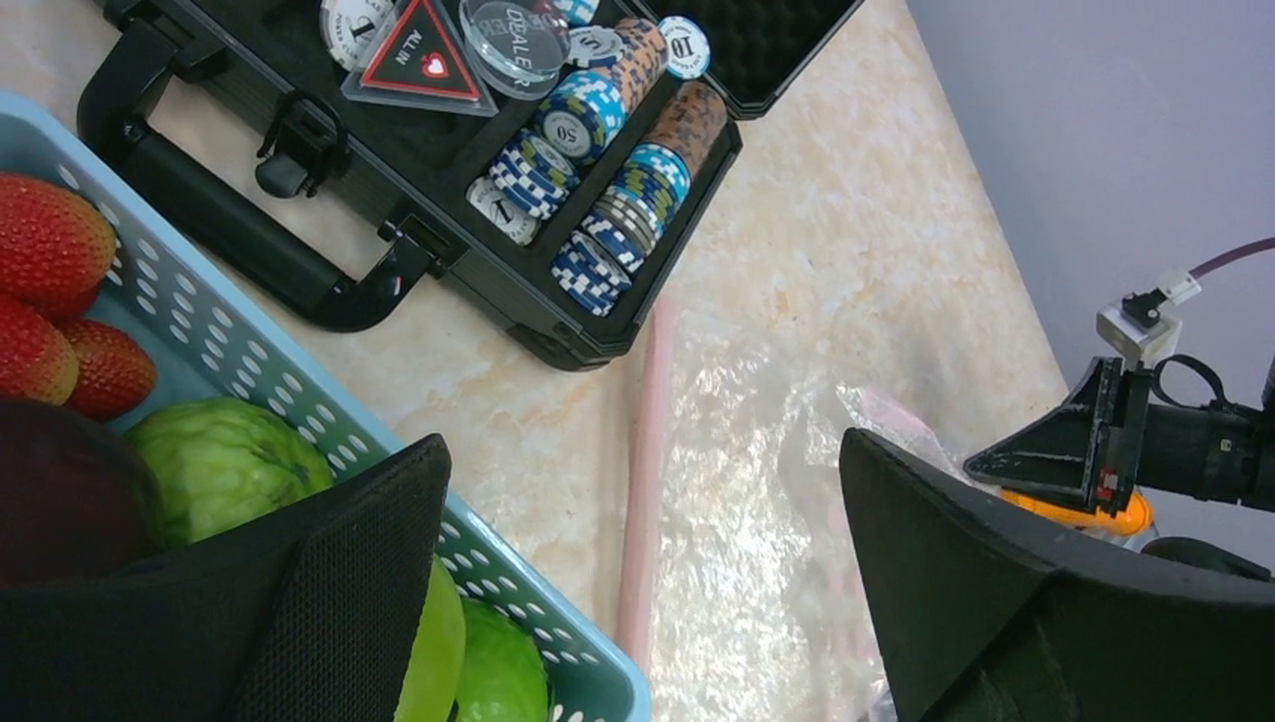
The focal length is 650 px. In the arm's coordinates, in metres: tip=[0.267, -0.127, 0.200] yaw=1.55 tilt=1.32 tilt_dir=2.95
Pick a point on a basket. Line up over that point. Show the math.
Basket: at (223, 352)
Where the gripper would land: (488, 510)
Gap right in the image ~ -0.091 m
Gap up in the image ~ 0.053 m
Image right, in the arm's axes = (cos(yaw), sin(yaw)) = (cos(1.55), sin(1.55)) = (0.021, 1.000)
Image up, in the arm's axes = (-sin(yaw), cos(yaw)) = (-1.000, 0.021)
Move = gap right * image right + gap up * image up = -0.091 * (0.021, 1.000) + 0.053 * (-1.000, 0.021) = (-0.055, -0.090) m
New position = tip + move = (0.267, -0.127) + (-0.055, -0.090) = (0.212, -0.217) m
Length of the move = sqrt((-0.055)**2 + (-0.090)**2) = 0.105 m
Lined up before the move (within 0.02 m)? 0.105 >= 0.02, so no
